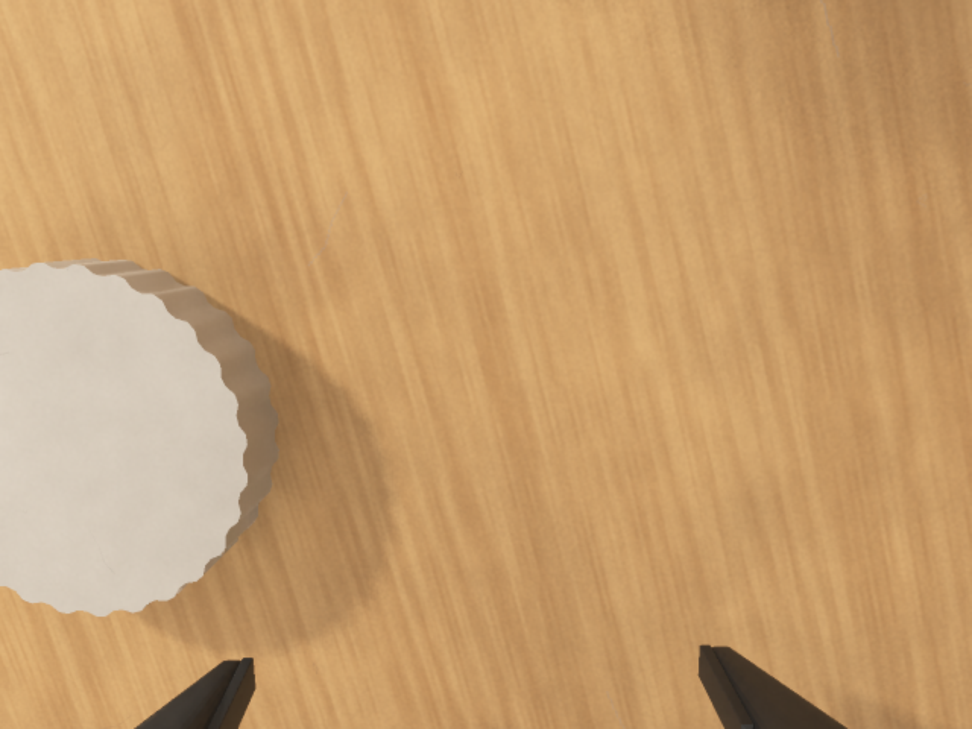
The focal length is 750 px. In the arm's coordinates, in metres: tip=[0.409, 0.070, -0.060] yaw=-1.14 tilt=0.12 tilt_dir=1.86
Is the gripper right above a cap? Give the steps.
Cap: pixel (123, 435)
Where the gripper would land: (489, 604)
Offset right in the image ≈ -0.056 m
Offset up in the image ≈ 0.034 m
Image right, in the arm's axes = (cos(yaw), sin(yaw)) = (cos(-1.14), sin(-1.14)) = (0.418, -0.909)
Image up, in the arm's axes = (-sin(yaw), cos(yaw)) = (0.909, 0.418)
Move = offset right · image right + offset up · image up = -0.056 · (0.418, -0.909) + 0.034 · (0.909, 0.418) = (0.007, 0.065) m
Target = tip + move = (0.409, 0.070) + (0.007, 0.065) = (0.416, 0.135) m
Length of the move = √(0.007² + 0.065²) = 0.065 m
Lined up (within 0.02 m)? 0.065 ≥ 0.02, so no
